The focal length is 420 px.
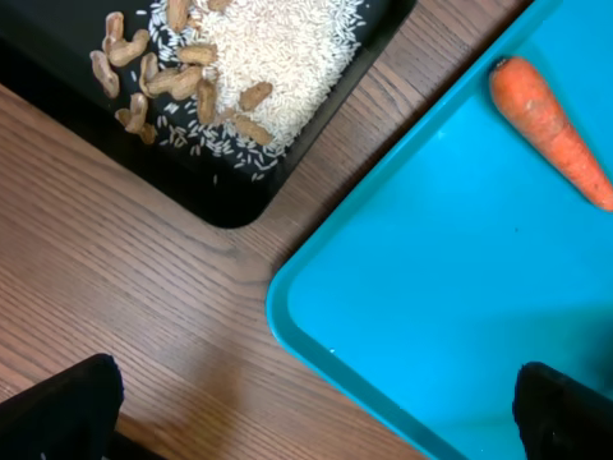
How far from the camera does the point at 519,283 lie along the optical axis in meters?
0.30

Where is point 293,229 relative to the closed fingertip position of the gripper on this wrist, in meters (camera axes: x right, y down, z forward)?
(-0.011, -0.034, 0.201)

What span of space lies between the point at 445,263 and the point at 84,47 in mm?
277

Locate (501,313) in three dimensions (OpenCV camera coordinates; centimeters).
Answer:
(14.9, 6.4, 31.1)

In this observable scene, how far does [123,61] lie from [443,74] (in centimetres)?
19.9

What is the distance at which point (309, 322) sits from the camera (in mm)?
318

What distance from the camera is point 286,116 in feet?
0.88

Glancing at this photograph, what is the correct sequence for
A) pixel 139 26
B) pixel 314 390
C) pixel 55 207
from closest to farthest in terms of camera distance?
pixel 139 26 < pixel 55 207 < pixel 314 390

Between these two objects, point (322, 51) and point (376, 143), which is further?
point (376, 143)

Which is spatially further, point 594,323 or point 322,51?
point 594,323

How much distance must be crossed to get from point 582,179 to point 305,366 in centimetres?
24.0

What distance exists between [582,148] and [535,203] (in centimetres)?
4.6

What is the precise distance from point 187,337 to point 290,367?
0.09 meters

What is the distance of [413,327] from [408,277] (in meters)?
0.04

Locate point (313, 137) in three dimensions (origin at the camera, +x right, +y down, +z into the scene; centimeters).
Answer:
(0.5, -5.9, 26.3)

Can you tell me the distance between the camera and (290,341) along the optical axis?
0.31 m

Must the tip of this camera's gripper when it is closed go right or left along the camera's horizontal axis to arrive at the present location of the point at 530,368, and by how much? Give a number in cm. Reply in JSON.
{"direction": "right", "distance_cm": 4.8}

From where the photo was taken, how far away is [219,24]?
9.76 inches

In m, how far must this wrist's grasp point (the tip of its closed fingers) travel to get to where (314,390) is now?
0.27

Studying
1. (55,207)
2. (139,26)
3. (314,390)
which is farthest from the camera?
(314,390)

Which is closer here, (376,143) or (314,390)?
(376,143)

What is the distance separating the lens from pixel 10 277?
0.31 m

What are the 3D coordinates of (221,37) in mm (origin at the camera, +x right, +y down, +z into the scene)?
(-51, -115, 250)

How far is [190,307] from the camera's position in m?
0.32

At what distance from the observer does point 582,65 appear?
253mm

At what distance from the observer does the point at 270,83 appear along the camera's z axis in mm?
258

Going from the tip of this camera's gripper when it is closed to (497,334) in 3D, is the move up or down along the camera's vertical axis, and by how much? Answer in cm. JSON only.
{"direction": "down", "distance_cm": 4.7}
